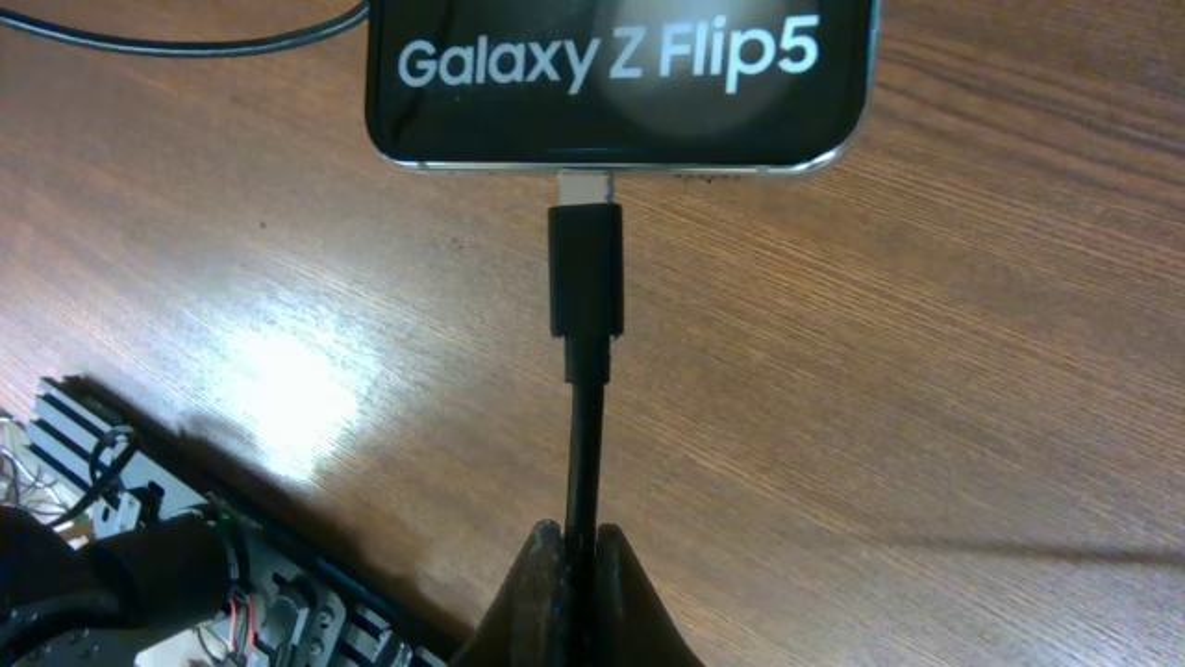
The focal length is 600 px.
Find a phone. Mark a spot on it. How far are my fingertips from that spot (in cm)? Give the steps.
Where the fingertips would meet: pixel (586, 553), depth: about 9.5 cm
Phone: pixel (693, 86), depth: about 7.5 cm
Forward = object depth - fingertip depth = 7.5 - 9.5 = -2.0 cm
Right of the fingertips: about 1.4 cm
Down from the fingertips: about -6.6 cm
Straight-line distance = sqrt(forward^2 + right^2 + down^2) = sqrt((-2.0)^2 + 1.4^2 + (-6.6)^2) = 7.0 cm
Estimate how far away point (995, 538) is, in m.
0.24
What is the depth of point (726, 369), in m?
0.28
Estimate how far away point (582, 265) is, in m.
0.09
